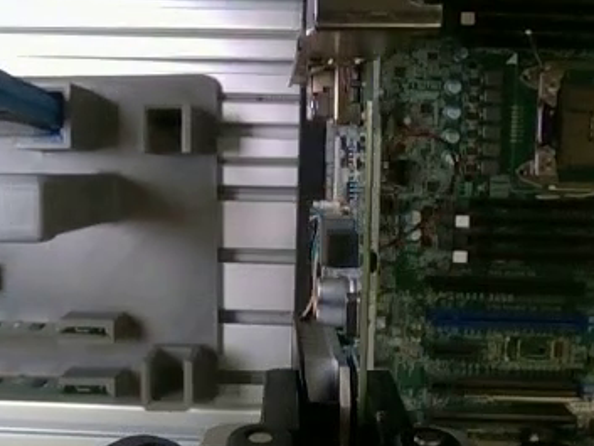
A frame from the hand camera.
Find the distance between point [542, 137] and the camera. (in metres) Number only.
0.394
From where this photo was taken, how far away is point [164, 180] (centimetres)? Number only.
41.6
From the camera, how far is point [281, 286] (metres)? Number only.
0.425
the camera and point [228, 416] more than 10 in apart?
Yep
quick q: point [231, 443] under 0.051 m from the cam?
Nope
